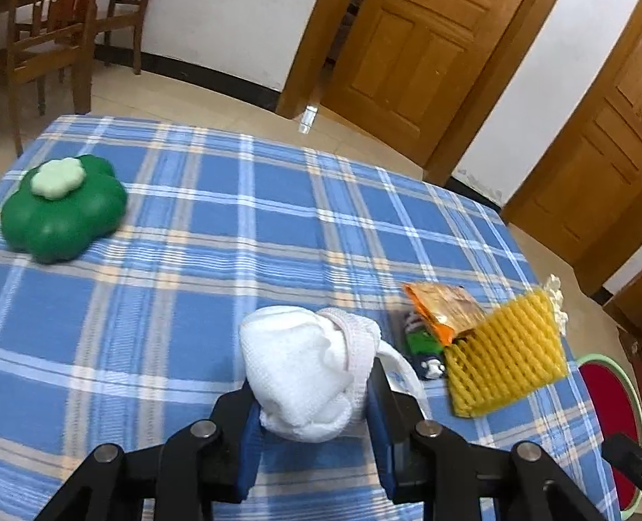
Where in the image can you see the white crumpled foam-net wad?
(306,369)

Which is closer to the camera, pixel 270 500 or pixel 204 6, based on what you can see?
pixel 270 500

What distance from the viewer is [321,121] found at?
6.004 feet

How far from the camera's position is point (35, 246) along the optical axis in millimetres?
146

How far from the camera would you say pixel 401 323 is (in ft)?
0.744

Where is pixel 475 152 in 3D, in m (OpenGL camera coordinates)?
(0.784, 0.562, -1.526)

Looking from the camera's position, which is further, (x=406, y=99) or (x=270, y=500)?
(x=406, y=99)

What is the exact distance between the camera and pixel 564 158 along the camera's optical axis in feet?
5.004

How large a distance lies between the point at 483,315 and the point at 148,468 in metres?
0.228

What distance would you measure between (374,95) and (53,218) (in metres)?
1.973

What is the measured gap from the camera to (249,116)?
160.0 cm

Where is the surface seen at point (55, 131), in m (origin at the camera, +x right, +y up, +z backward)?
(-0.266, 0.135, -0.241)

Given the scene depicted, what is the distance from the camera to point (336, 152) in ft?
5.313

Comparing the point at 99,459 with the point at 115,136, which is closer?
the point at 99,459

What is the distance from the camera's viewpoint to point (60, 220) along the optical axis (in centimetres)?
15.5

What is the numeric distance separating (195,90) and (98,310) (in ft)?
6.265

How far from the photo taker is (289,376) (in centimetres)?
9.1

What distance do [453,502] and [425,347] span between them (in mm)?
154

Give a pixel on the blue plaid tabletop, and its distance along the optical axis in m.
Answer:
(162, 301), 0.175 m
